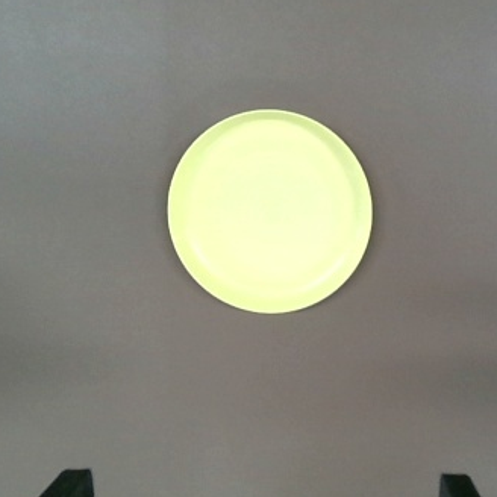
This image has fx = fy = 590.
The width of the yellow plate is 18.6 centimetres.
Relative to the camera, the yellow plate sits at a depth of 54.6 centimetres.
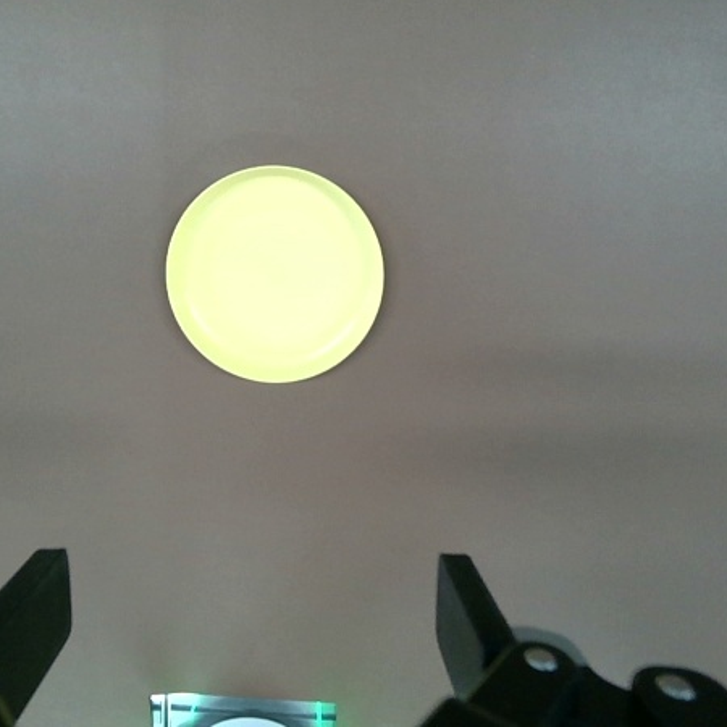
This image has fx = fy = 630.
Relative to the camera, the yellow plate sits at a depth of 54.5 centimetres.
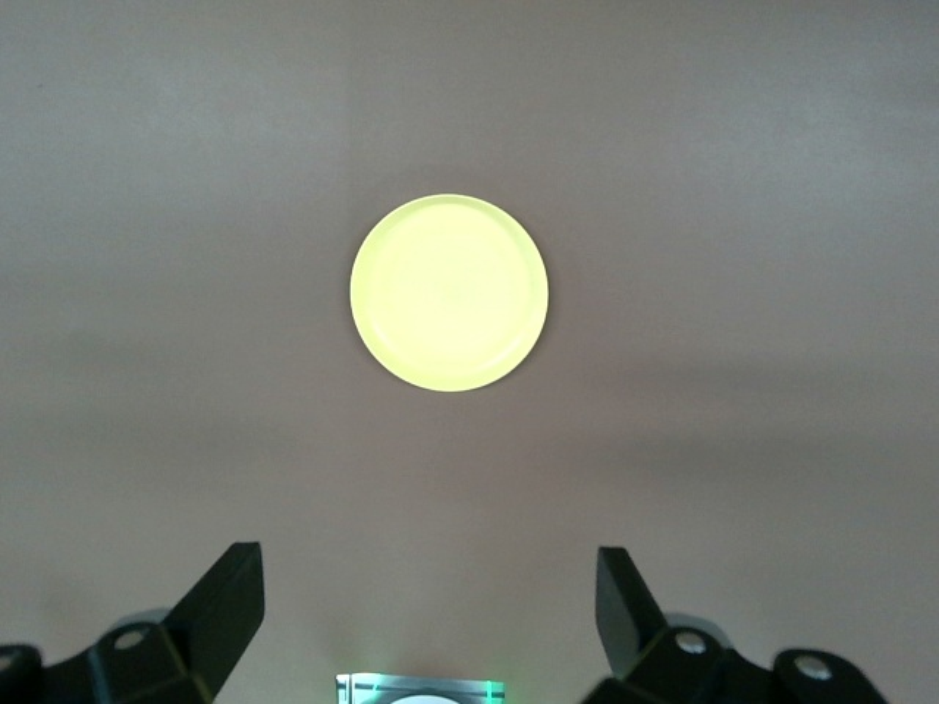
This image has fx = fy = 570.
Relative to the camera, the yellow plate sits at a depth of 54.6 centimetres.
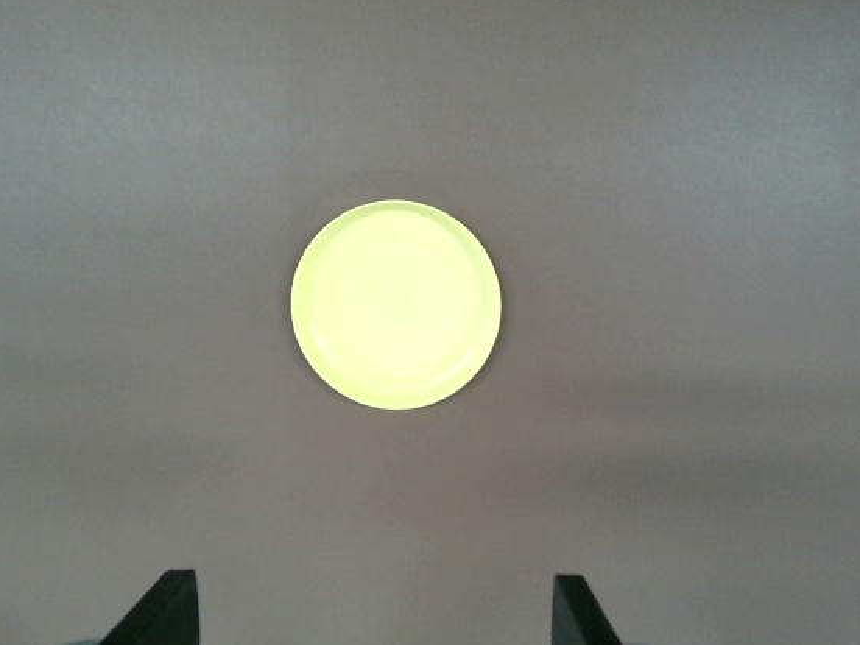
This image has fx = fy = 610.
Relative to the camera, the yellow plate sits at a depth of 54.6 centimetres.
